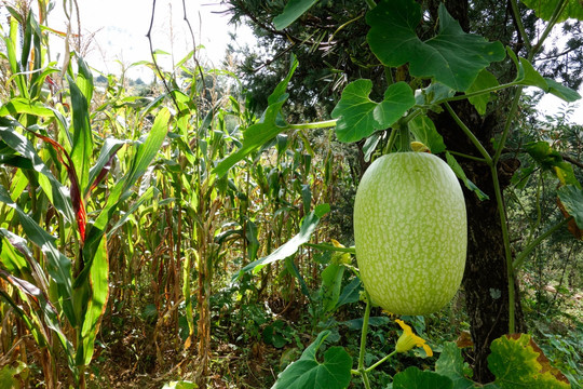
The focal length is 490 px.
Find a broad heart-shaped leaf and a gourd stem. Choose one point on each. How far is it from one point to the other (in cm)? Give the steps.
Broad heart-shaped leaf: at (262, 126), depth ≈ 82.4 cm
Gourd stem: at (505, 244), depth ≈ 104.6 cm
Difference in the image plane ≈ 54.6 cm
Depth difference = 104.6 - 82.4 = 22.2 cm
Straight-line distance = sqrt(difference in the image plane^2 + depth difference^2) = sqrt(54.6^2 + 22.2^2) = 58.9 cm
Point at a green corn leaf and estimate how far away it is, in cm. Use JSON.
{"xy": [123, 188], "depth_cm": 123.3}
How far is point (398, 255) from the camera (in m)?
0.663
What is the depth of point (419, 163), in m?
0.695
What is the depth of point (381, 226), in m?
0.674
